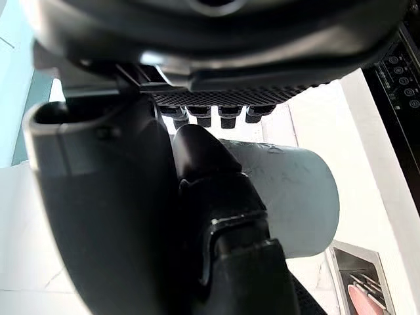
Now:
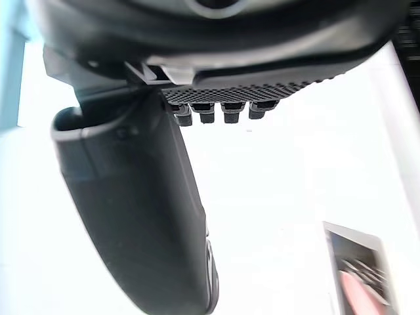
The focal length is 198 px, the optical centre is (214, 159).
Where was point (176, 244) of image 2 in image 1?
on the gripper
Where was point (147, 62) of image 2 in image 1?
on the gripper
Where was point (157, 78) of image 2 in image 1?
on the gripper
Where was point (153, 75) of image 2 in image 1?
on the gripper
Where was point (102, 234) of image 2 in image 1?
on the gripper
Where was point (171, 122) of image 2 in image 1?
on the gripper
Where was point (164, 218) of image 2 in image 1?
on the gripper
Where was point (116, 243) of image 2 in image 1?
on the gripper
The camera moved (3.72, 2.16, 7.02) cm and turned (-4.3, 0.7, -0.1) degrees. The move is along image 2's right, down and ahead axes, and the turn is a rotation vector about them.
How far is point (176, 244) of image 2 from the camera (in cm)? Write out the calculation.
Same point in image 1: it moves with the camera, so can't triangulate
Depth by eye ≈ 6.3 cm
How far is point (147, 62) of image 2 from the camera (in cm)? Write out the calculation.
Same point in image 1: it moves with the camera, so can't triangulate
Depth by eye ≈ 5.0 cm
